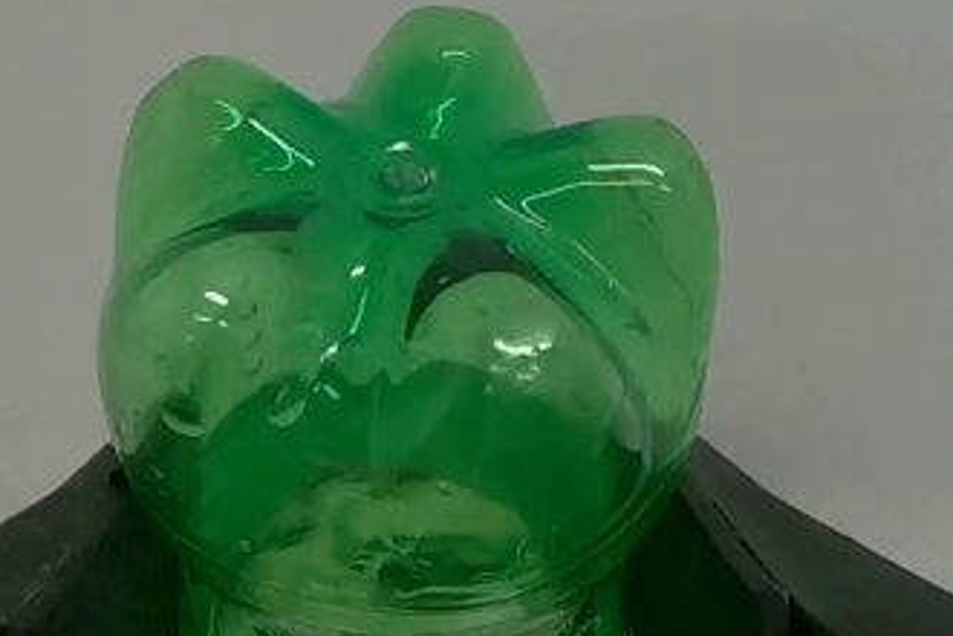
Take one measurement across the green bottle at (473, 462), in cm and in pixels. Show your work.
True size ≈ 5.8 cm
Endpoints: (110, 416), (672, 488)
Apparent size = sqrt((672 - 110)^2 + (488 - 416)^2) = 567 px
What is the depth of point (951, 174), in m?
0.262
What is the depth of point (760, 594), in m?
0.086
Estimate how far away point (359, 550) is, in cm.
10.7
